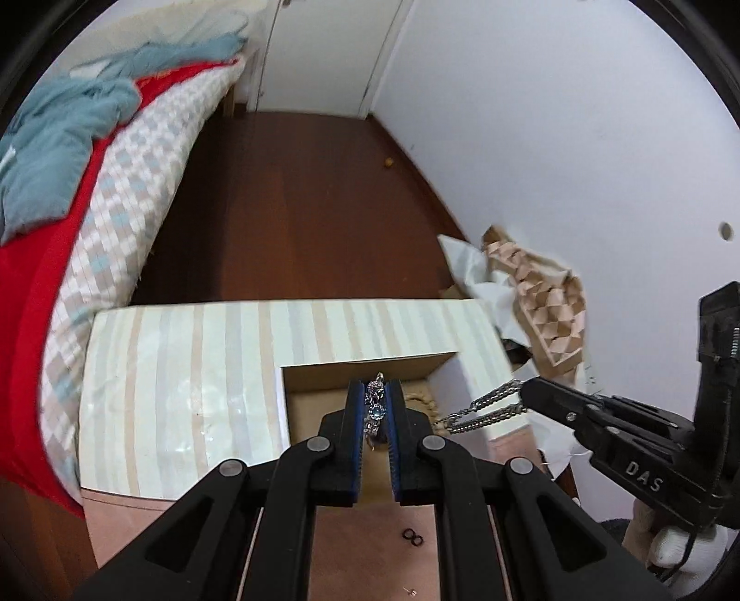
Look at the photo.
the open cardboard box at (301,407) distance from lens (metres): 0.265
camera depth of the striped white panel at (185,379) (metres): 0.239
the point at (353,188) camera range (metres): 1.269
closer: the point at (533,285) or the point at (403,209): point at (533,285)
